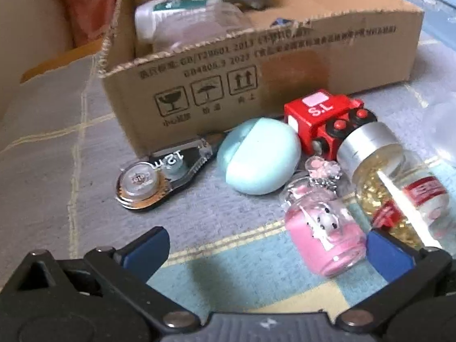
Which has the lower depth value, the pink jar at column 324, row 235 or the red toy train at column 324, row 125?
pink jar
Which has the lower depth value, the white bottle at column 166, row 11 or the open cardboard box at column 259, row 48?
open cardboard box
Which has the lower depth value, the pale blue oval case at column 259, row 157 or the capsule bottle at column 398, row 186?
capsule bottle
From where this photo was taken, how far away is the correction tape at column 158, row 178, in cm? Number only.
19.0
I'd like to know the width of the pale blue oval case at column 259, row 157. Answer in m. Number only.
0.053
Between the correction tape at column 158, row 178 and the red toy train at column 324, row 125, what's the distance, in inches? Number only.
4.5
